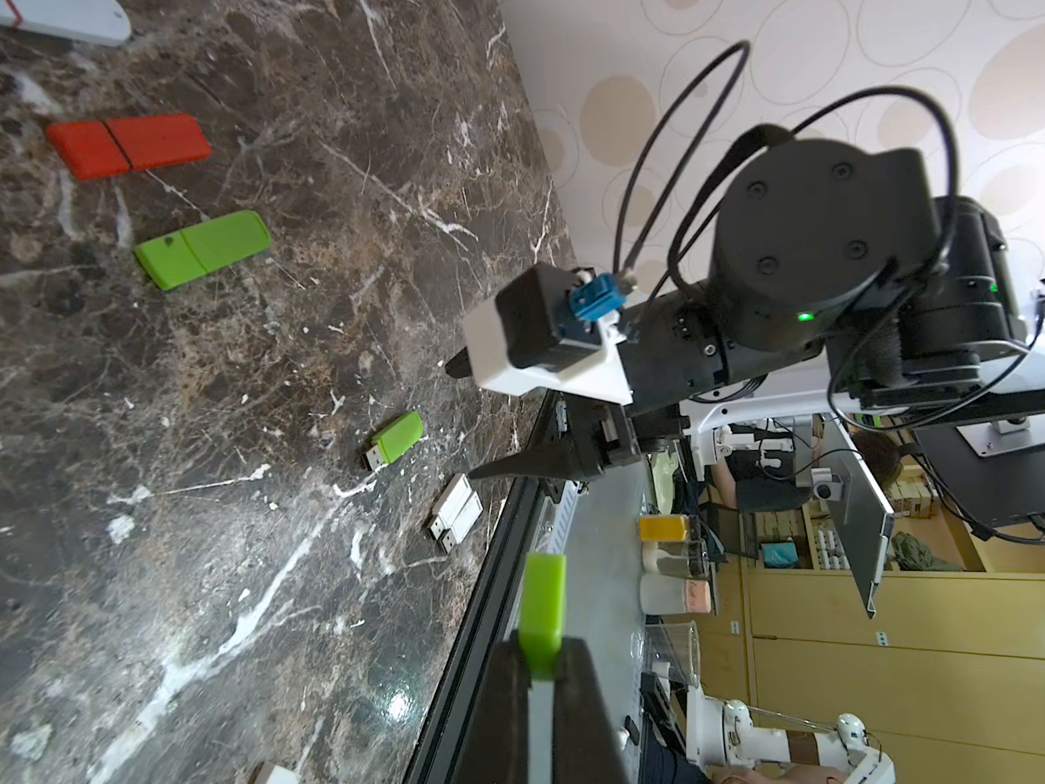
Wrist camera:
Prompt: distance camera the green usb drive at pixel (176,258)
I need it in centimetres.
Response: Close to 19.1 centimetres.

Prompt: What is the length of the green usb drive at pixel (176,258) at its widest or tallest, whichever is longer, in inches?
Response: Roughly 2.2 inches at its longest.

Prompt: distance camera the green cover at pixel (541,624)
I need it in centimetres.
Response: I'd estimate 8.6 centimetres.

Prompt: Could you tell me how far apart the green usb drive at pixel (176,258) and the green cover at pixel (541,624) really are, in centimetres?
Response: 20.9 centimetres

